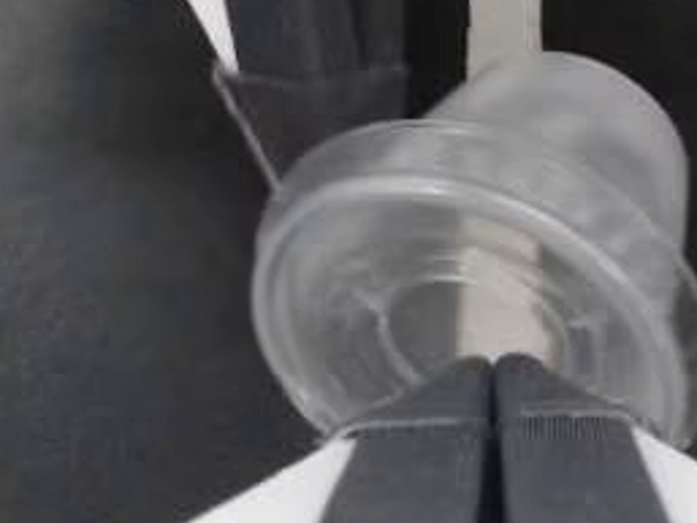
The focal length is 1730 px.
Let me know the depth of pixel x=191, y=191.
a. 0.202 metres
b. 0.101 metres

a

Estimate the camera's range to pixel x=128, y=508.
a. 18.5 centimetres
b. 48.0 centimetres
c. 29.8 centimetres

a

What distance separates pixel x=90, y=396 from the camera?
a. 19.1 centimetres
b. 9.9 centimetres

a

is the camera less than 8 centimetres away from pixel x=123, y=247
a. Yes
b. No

b

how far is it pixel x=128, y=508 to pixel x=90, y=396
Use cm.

1.4 centimetres

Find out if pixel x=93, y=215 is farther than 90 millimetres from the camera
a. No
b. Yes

b

